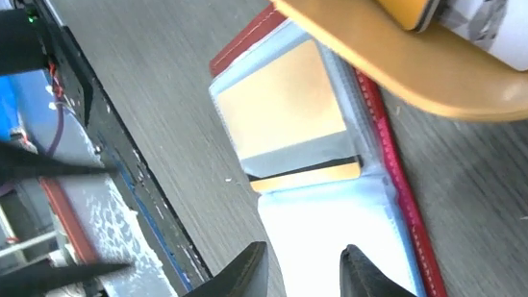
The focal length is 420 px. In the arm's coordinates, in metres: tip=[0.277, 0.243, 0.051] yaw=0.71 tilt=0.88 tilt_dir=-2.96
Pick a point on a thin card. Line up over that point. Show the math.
Thin card: pixel (508, 5)
Going straight down, the gripper lands at: (361, 219)
Gap right in the image: about 0.047 m
Gap up in the image: about 0.081 m
Image right, in the arm's axes = (cos(yaw), sin(yaw)) = (cos(0.71), sin(0.71)) = (0.758, 0.652)
Image up, in the arm's axes = (-sin(yaw), cos(yaw)) = (-0.652, 0.758)
Move = gap right * image right + gap up * image up = 0.047 * (0.758, 0.652) + 0.081 * (-0.652, 0.758) = (-0.017, 0.092) m
New position = tip + move = (0.277, 0.243) + (-0.017, 0.092) = (0.260, 0.335) m
Distance to move = sqrt((-0.017)^2 + 0.092^2) = 0.094 m
Lined up before moving (within 0.02 m)? 0.094 >= 0.02, so no
